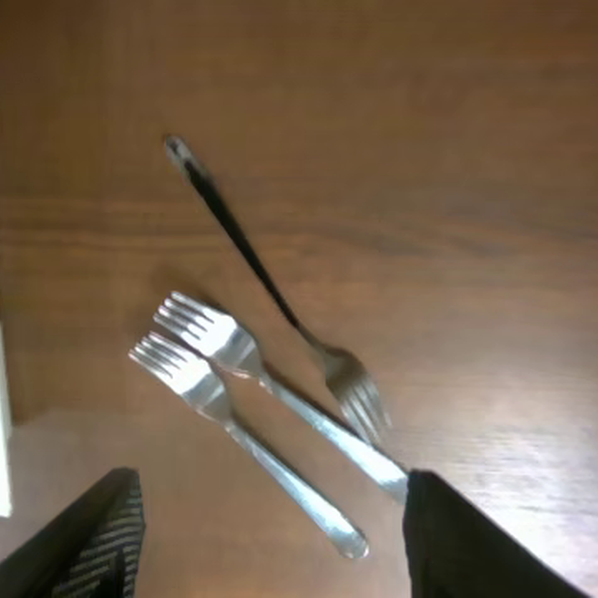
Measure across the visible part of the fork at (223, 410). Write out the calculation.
Actual size ≈ 19.0 cm
Endpoints: (145, 337), (368, 546)
Apparent size = √((368 - 145)² + (546 - 337)²) = 306 px
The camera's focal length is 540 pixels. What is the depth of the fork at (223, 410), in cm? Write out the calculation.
Distance = focal length · actual size / apparent size = 540 · 19.0 / 306 = 33.5 cm
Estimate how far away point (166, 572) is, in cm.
35.7
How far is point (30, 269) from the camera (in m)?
0.323
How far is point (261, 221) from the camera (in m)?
0.301
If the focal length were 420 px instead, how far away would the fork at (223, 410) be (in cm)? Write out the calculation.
Distance = focal length · actual size / apparent size = 420 · 19.0 / 306 = 26.1 cm
